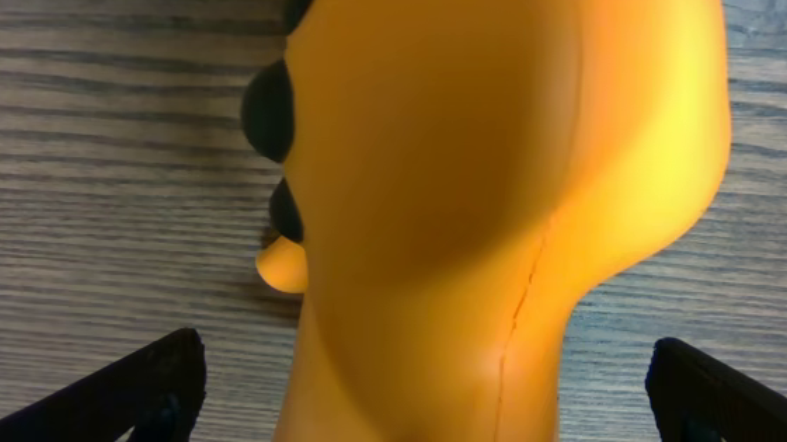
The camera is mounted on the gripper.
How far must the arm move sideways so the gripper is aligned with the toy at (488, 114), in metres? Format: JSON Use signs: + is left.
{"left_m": -0.008}
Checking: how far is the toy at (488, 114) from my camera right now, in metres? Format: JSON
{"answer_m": 0.052}
